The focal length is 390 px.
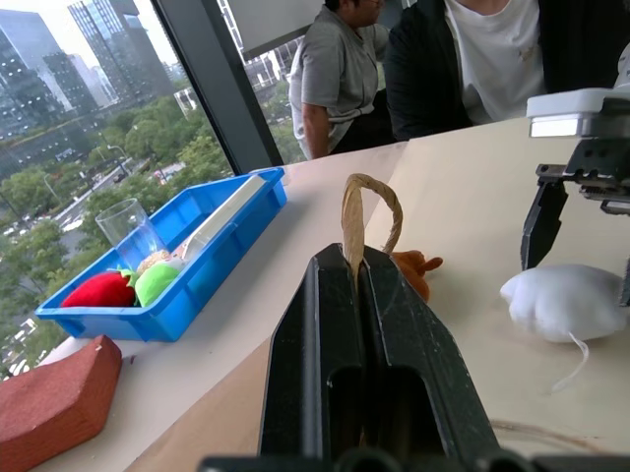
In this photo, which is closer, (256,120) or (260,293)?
(260,293)

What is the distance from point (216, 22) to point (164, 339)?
3.277ft

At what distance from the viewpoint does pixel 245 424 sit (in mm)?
302

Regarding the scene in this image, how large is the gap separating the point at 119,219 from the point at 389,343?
0.533 meters

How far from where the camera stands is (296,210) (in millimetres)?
597

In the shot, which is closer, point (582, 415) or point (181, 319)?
point (582, 415)

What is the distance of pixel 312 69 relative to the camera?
1199 millimetres

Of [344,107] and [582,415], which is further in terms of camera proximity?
[344,107]

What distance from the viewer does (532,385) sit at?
0.798 ft

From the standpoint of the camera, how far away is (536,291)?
25.4 cm

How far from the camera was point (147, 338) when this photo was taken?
42.7cm

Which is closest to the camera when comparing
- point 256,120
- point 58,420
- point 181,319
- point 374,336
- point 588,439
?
point 374,336

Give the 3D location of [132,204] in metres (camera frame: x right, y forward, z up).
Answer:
(-0.246, 0.536, 0.053)

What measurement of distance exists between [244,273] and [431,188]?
0.265m

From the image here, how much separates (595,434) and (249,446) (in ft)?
0.709

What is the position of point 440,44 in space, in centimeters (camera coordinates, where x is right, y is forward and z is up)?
(27.2, 82.1, 42.2)

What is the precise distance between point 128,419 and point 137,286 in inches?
6.08

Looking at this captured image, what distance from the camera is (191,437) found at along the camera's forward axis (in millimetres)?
314

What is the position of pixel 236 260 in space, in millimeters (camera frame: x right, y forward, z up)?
(-99, 516, -23)

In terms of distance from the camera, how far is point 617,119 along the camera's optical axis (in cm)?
20.8

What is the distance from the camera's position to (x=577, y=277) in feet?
0.808

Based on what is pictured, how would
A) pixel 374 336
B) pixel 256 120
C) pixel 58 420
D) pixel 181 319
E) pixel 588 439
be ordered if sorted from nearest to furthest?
pixel 374 336
pixel 588 439
pixel 58 420
pixel 181 319
pixel 256 120

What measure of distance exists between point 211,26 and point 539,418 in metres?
1.215
